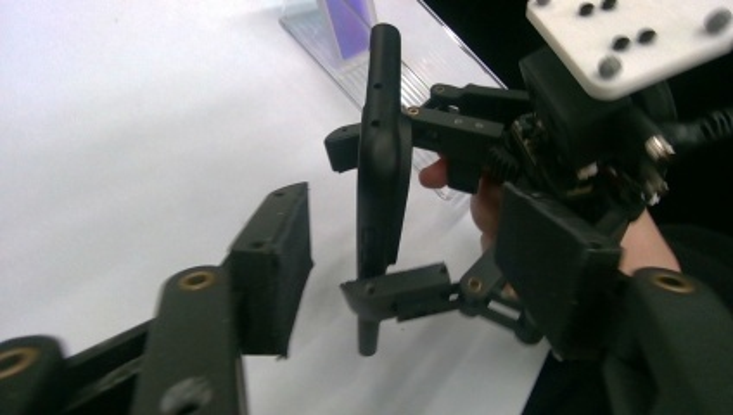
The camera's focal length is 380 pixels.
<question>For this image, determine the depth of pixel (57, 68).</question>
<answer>~0.262 m</answer>
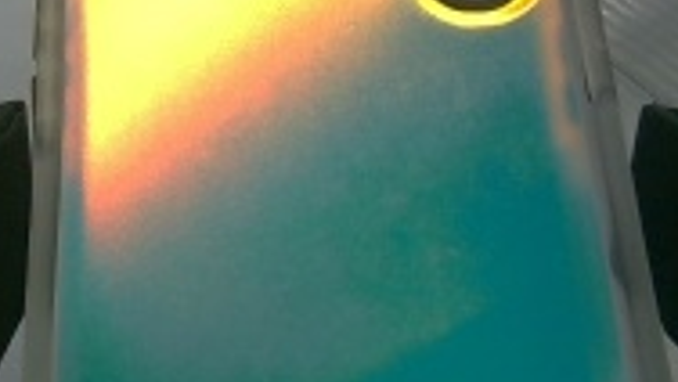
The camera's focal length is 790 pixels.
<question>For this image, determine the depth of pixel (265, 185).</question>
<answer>~0.087 m</answer>
